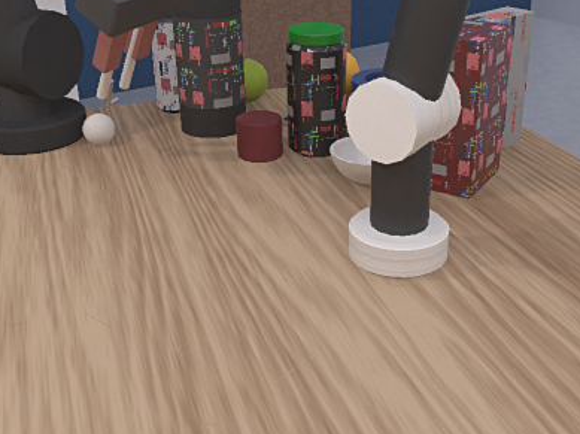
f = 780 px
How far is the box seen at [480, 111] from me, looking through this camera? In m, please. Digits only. 0.806
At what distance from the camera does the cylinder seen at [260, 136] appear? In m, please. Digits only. 0.932
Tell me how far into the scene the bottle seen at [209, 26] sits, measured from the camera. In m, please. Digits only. 0.962
